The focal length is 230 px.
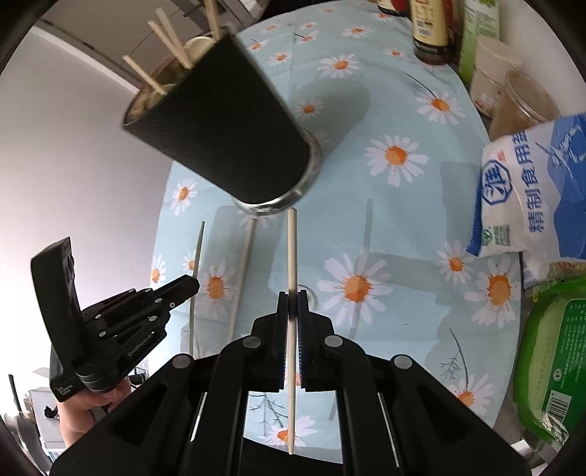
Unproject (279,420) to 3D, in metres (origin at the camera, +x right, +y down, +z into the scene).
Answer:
(-0.012, 0.184, 0.181)

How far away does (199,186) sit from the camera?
0.974 feet

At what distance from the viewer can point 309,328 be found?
88mm

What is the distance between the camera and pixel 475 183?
15.2cm

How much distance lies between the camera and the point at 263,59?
326mm

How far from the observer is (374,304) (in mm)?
175

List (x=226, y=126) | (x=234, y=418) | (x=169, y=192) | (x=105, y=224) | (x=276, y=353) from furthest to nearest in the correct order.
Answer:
(x=105, y=224) > (x=169, y=192) > (x=226, y=126) > (x=276, y=353) > (x=234, y=418)

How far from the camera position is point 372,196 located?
19.5cm

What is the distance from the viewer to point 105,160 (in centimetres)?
95.2

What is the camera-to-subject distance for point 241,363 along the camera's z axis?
67 mm

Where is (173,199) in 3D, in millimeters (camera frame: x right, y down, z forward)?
(-186, -70, 320)

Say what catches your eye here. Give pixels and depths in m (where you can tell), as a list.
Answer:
- holder (226, 120): 0.125 m
- green packet (549, 365)

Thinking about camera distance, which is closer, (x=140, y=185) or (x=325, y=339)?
(x=325, y=339)

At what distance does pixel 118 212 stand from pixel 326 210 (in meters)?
1.409

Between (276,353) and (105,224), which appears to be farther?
(105,224)

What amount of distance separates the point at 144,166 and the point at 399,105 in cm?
156.8

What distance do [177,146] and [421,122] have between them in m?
0.232

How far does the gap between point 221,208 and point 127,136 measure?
56.37 inches
